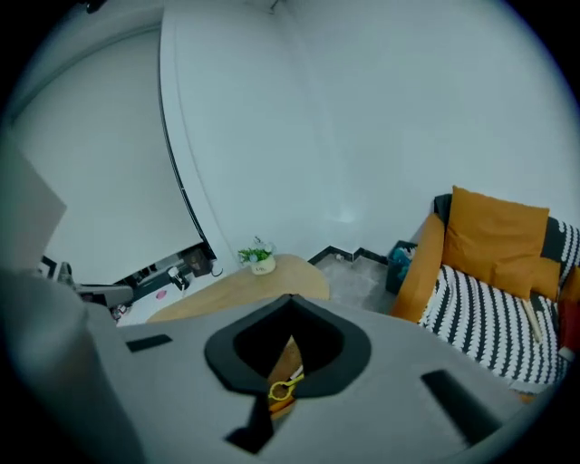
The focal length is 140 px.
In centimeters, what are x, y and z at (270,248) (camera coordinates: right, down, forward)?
(-9.5, 9.0, 60.6)

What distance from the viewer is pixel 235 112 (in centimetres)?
65.9

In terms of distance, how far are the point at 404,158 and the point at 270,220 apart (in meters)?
0.961

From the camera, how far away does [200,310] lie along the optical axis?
1.662 ft

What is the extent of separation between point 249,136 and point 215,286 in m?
0.908

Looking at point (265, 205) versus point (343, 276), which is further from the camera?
point (343, 276)

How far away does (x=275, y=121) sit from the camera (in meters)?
0.812

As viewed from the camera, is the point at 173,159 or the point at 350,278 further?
the point at 350,278

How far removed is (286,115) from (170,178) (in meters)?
0.901

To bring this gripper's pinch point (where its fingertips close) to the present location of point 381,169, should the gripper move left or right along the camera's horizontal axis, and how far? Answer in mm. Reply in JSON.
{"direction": "right", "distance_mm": 603}

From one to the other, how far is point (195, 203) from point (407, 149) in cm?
125.5

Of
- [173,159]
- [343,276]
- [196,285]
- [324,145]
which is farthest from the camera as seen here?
[343,276]

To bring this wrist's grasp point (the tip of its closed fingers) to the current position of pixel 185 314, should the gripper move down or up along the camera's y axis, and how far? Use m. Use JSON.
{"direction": "down", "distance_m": 0.351}

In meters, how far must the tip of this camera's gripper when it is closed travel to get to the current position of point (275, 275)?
0.563

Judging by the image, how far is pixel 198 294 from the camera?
23.93 inches

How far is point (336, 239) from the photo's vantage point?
127.8 cm

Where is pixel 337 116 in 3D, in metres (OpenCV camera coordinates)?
(0.338, -0.829, 0.819)

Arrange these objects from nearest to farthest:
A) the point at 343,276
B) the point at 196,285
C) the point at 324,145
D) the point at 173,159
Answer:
the point at 173,159
the point at 196,285
the point at 324,145
the point at 343,276

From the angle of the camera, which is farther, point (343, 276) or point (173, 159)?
point (343, 276)

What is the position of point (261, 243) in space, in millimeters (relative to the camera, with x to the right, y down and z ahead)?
(-135, 65, 604)

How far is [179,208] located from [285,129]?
89.5 cm

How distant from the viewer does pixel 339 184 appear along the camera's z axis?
3.512 ft

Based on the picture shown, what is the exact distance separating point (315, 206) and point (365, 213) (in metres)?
0.418

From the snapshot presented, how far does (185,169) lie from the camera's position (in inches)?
23.29

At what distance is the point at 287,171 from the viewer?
3.122ft

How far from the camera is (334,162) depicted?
996 mm

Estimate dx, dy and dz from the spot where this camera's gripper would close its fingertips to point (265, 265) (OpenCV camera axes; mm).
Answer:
(-118, 129, 543)
